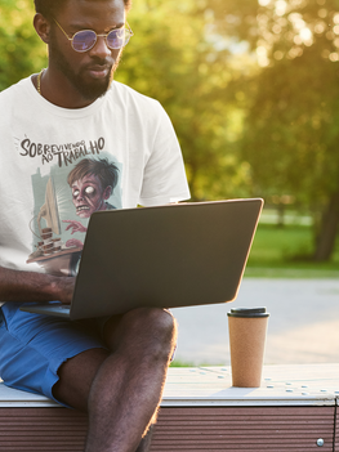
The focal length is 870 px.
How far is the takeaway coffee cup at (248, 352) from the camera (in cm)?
278.5
